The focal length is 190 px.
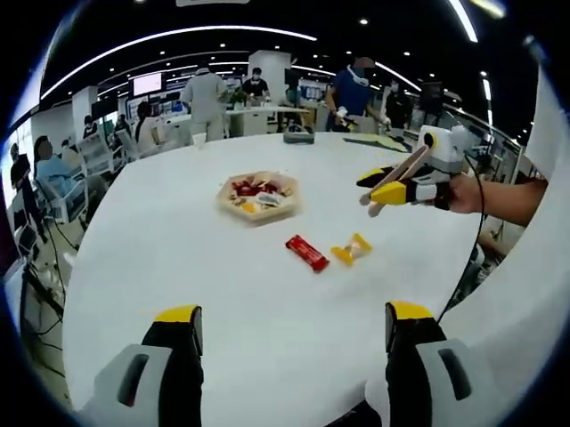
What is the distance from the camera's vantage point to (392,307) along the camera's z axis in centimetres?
9.2

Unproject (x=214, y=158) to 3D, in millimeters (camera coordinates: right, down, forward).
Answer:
(-317, -250, 717)

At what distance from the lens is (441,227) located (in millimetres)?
435

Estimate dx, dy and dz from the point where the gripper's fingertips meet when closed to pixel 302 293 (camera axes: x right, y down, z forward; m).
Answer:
(0.022, 0.065, 0.151)

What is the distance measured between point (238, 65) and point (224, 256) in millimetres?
6721

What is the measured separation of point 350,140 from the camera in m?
1.165

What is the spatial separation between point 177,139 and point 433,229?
2.773 m

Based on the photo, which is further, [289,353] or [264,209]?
[264,209]

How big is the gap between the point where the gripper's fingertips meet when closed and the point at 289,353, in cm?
14.4

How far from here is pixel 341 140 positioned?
1102 mm

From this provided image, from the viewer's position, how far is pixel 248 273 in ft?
0.981

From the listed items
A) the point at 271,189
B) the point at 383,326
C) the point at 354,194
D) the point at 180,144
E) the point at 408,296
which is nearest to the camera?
the point at 383,326

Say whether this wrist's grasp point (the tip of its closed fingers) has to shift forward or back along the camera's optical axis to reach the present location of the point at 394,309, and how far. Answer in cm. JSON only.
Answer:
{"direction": "back", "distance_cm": 3.5}

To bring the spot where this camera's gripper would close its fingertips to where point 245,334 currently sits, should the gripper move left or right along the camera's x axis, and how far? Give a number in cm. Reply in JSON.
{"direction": "left", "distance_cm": 5.8}

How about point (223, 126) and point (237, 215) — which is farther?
point (223, 126)

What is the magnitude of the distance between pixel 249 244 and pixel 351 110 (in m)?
1.598

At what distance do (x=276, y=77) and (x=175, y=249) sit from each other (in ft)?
19.376

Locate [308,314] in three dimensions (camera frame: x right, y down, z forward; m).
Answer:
(0.027, 0.139, 0.247)

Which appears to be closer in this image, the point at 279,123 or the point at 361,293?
the point at 361,293

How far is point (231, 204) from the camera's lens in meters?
0.421

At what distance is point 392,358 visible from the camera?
63 millimetres

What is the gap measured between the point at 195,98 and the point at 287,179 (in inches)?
78.80

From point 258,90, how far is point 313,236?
408.9 cm

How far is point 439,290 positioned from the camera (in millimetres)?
267

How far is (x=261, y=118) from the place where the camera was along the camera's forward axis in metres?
2.578

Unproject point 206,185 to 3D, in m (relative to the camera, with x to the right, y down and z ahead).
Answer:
(-0.255, -0.101, 0.530)

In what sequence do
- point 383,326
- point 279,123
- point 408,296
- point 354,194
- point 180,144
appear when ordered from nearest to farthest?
point 383,326 < point 408,296 < point 354,194 < point 180,144 < point 279,123
